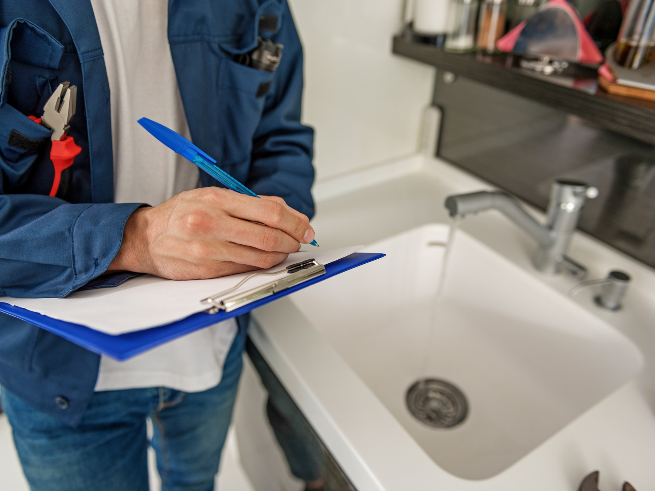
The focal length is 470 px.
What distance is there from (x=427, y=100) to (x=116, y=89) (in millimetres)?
906

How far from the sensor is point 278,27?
0.75 m

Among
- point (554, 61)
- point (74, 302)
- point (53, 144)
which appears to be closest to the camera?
point (74, 302)

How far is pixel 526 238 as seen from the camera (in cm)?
114

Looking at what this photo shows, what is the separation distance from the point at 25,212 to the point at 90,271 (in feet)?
0.40

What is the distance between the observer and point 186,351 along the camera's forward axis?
0.84 metres

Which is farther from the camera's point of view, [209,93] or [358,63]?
[358,63]

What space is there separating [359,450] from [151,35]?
2.23 ft

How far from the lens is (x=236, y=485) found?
151 cm

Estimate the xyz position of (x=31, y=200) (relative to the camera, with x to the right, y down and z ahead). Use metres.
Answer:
(-0.37, -0.06, 0.58)

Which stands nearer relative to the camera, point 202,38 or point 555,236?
point 202,38

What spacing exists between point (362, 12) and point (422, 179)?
1.64 ft

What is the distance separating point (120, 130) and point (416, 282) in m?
0.78

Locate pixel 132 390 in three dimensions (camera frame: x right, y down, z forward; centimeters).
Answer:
(-35, 26, 83)

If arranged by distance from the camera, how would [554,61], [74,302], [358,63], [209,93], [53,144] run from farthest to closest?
[358,63], [554,61], [209,93], [53,144], [74,302]

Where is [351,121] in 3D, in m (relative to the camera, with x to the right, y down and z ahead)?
(0.06, -0.32, 1.21)

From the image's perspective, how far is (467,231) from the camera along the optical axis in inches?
45.4

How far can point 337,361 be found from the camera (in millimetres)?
799

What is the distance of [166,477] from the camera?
1.03 meters

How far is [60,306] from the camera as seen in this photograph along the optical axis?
0.48 m

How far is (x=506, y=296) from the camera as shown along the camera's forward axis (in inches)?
42.1

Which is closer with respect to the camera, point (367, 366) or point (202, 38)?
point (202, 38)

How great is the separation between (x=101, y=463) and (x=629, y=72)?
1.11 metres
